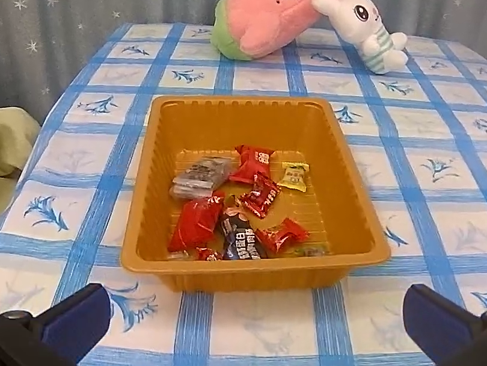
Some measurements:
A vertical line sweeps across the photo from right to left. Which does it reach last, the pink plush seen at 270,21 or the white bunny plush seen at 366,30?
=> the pink plush
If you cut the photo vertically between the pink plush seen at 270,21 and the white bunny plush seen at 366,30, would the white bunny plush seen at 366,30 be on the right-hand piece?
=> yes
